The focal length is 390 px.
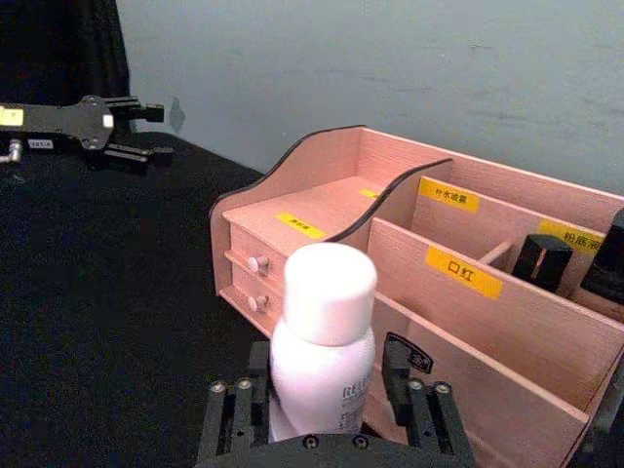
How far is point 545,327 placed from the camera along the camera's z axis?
0.210 metres

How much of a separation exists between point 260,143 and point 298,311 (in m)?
0.551

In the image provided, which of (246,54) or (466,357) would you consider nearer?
(466,357)

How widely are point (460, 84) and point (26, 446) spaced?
18.19 inches

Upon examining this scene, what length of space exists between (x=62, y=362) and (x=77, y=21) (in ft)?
2.714

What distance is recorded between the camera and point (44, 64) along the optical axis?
797mm

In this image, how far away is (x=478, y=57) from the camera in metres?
0.378

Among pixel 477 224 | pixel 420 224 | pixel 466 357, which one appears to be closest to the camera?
pixel 466 357

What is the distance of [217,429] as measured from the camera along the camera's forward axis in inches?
4.61

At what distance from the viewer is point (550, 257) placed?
0.219 meters

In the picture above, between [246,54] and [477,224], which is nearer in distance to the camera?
[477,224]

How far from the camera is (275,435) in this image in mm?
179

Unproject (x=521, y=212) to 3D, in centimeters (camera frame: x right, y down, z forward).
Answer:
(14.4, -1.5, 26.0)

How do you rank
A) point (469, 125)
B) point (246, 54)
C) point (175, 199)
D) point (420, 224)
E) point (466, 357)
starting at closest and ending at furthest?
1. point (466, 357)
2. point (420, 224)
3. point (469, 125)
4. point (175, 199)
5. point (246, 54)

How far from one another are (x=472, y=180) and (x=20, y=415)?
372 mm

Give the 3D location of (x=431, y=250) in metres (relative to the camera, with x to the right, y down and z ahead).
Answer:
(0.079, 0.010, 0.250)

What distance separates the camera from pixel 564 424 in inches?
6.30

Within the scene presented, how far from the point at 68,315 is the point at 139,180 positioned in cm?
32.4

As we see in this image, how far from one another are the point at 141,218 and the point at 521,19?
0.462 metres

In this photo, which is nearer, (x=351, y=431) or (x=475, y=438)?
(x=351, y=431)

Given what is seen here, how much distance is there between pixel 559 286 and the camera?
0.247 meters

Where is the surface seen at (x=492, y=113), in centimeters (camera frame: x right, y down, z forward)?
(18.5, -12.2, 38.5)

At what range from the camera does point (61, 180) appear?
582mm
